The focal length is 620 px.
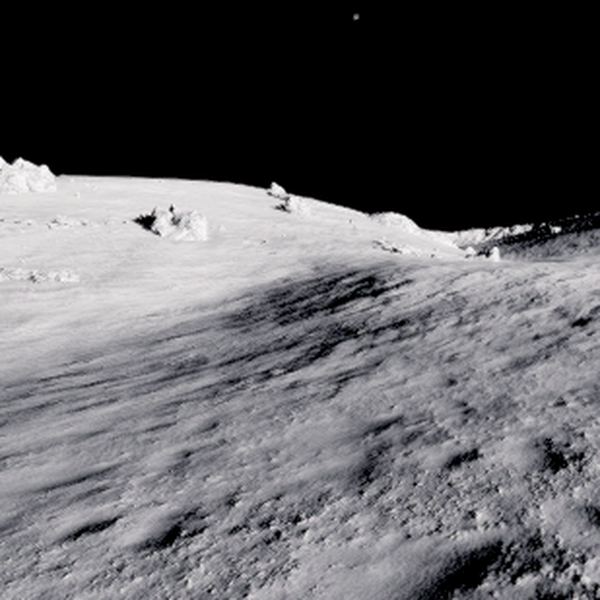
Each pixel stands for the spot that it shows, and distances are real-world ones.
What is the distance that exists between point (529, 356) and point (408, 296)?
1250cm

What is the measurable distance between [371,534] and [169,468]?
384 cm

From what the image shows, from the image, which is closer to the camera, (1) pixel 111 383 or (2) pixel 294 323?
(1) pixel 111 383

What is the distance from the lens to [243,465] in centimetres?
851

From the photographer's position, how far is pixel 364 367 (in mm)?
13354

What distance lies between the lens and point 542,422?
802cm

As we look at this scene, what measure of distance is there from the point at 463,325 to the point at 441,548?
11462mm

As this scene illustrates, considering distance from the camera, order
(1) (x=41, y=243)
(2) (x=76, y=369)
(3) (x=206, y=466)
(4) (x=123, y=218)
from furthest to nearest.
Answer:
(4) (x=123, y=218) → (1) (x=41, y=243) → (2) (x=76, y=369) → (3) (x=206, y=466)

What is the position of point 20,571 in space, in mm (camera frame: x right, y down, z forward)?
(-2544, 2482, 6424)

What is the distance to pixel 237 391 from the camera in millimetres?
13253

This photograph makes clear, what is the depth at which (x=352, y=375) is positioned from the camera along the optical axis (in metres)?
12.8

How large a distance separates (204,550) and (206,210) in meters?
71.5

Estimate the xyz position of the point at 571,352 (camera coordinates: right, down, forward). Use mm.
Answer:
(5191, 982, 11459)

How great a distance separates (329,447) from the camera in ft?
28.2

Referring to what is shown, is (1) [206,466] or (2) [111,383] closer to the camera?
(1) [206,466]

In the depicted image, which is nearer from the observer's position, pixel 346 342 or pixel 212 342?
pixel 346 342

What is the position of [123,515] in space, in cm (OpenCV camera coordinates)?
(-190, 235, 746)

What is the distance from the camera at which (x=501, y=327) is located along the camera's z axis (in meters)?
15.1

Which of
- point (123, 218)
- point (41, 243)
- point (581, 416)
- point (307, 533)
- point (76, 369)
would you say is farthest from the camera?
point (123, 218)

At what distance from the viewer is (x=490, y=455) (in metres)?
7.23

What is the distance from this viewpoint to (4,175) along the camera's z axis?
226 feet

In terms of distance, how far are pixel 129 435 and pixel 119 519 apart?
3.65 m

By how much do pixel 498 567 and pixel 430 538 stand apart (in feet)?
2.50
